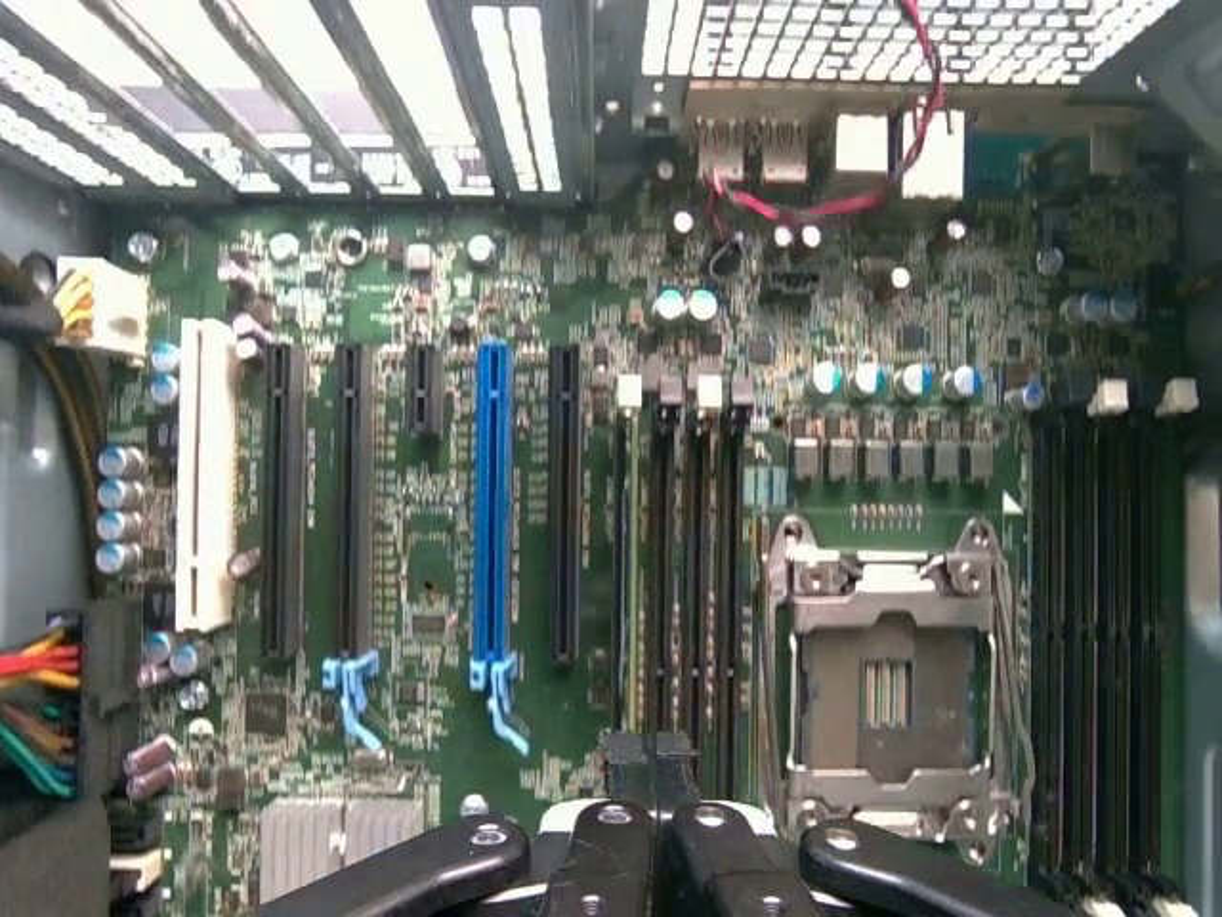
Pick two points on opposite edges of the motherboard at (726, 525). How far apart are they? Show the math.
Actual span ≈ 27.8 cm
Edge pixels: (114, 553), (1064, 511)
Span in the image = √((1064 - 114)² + (553 - 511)²) = 951 px
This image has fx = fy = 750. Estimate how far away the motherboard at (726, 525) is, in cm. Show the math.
Depth = focal length × actual span / span in the image = 750 × 27.8 / 951 = 21.9 cm
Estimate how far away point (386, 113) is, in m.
0.168
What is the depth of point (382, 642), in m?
0.223
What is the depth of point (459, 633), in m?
0.223
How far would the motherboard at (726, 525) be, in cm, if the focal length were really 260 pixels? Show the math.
Depth = focal length × actual span / span in the image = 260 × 27.8 / 951 = 7.6 cm
